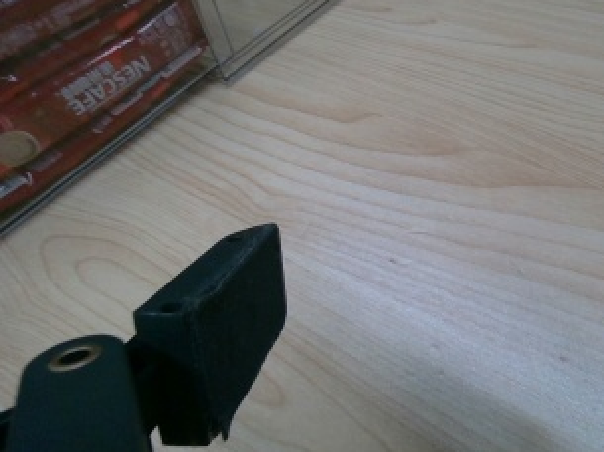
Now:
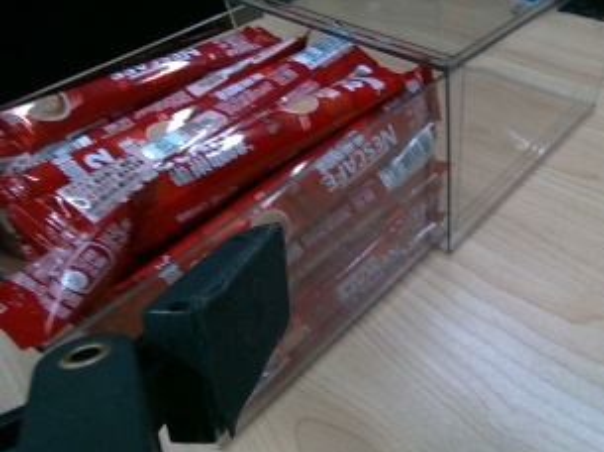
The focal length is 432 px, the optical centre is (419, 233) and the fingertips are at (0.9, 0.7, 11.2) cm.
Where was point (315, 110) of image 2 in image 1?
out of view
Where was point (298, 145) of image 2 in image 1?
out of view
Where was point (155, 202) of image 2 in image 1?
out of view
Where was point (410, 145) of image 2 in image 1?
out of view
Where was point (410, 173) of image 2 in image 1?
out of view
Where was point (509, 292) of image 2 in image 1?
[303, 112]
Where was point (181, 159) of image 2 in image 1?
out of view
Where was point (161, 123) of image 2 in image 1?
out of view
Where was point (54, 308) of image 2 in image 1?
out of view
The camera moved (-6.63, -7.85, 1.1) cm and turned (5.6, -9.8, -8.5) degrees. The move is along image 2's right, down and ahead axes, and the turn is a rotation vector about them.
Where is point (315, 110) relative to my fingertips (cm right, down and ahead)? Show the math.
In image 1: out of view, so can't triangulate
Depth by eye ≈ 14.7 cm
Right of the camera = (x - centre x) × depth / focal length = (315 - 419) × 14.7 / 432 = -3.5 cm
Down from the camera = (y - centre y) × depth / focal length = (110 - 233) × 14.7 / 432 = -4.2 cm
Offset = (right, down, depth) - fingertips = (-3.5, -4.2, 14.7) - (0.9, 0.7, 11.2) = (-4.4, -4.9, 3.5) cm
Is that point where the fingertips would close? no
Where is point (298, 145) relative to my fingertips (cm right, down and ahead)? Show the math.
In image 1: out of view, so can't triangulate
Depth by eye ≈ 14.4 cm
Right of the camera = (x - centre x) × depth / focal length = (298 - 419) × 14.4 / 432 = -4.0 cm
Down from the camera = (y - centre y) × depth / focal length = (145 - 233) × 14.4 / 432 = -2.9 cm
Offset = (right, down, depth) - fingertips = (-4.0, -2.9, 14.4) - (0.9, 0.7, 11.2) = (-4.9, -3.6, 3.2) cm
Is that point where the fingertips would close? no
